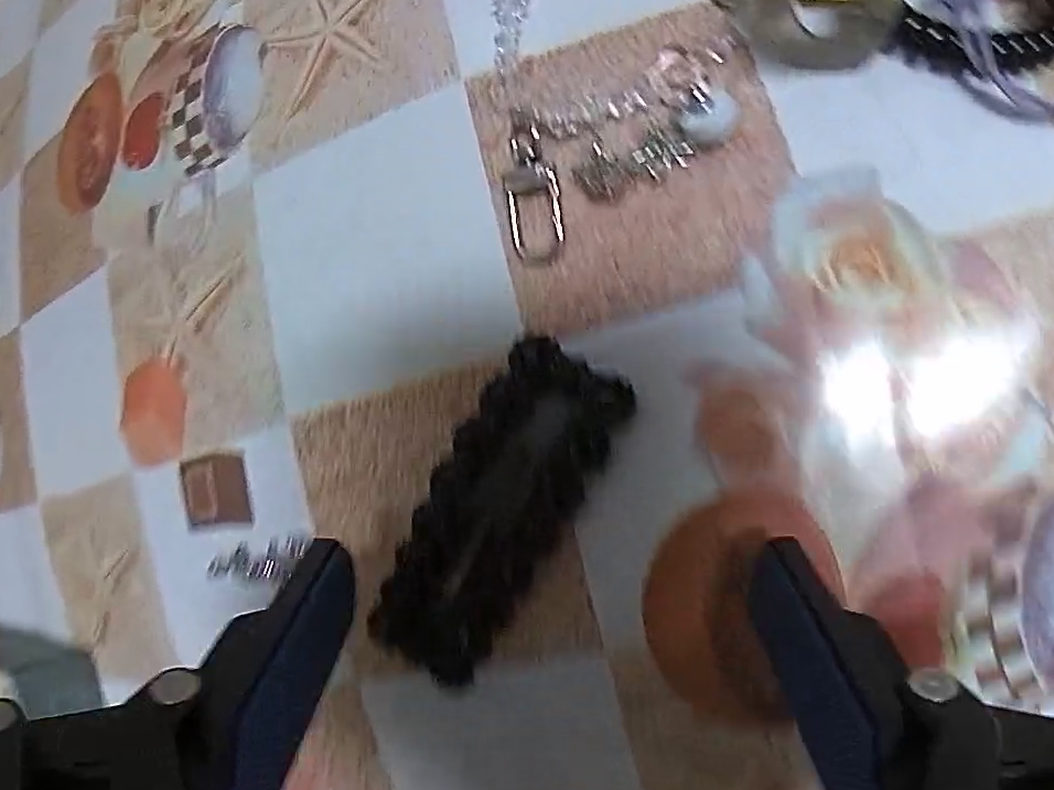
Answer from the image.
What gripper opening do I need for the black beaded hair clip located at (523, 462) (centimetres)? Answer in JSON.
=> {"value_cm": 2.9}
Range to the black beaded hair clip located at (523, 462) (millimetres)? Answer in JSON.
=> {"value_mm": 135}
